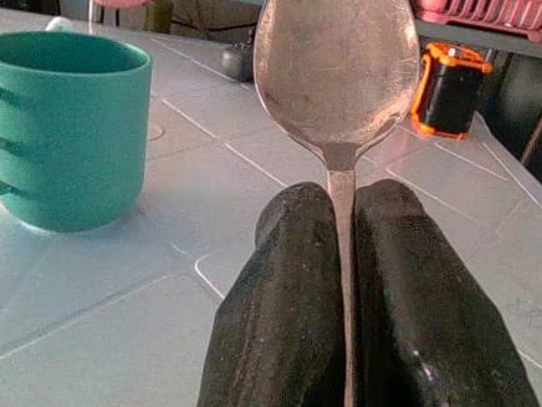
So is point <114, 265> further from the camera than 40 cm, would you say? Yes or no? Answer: no
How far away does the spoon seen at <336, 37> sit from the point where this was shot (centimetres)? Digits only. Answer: 11.9
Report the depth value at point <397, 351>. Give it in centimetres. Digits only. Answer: 6.0
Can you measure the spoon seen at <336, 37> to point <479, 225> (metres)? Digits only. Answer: 0.292
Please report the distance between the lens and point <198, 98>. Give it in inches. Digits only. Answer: 19.8
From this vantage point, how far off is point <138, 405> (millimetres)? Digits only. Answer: 198
